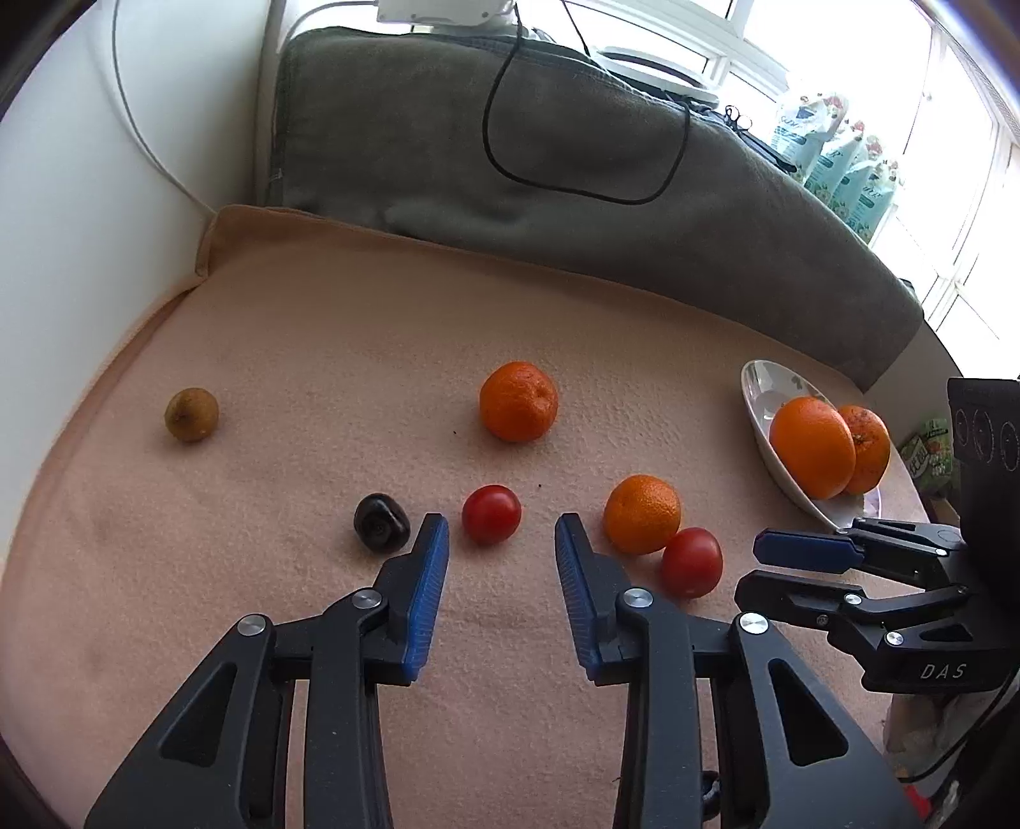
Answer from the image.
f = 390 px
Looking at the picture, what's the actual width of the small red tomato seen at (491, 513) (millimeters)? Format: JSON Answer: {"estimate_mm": 26}
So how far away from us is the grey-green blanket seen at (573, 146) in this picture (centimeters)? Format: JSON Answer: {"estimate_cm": 24.2}
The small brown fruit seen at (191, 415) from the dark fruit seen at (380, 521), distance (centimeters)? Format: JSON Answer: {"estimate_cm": 11.0}
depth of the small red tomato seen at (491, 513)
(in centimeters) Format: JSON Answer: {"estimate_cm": 15.6}
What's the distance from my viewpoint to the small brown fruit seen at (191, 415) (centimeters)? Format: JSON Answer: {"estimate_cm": 14.3}
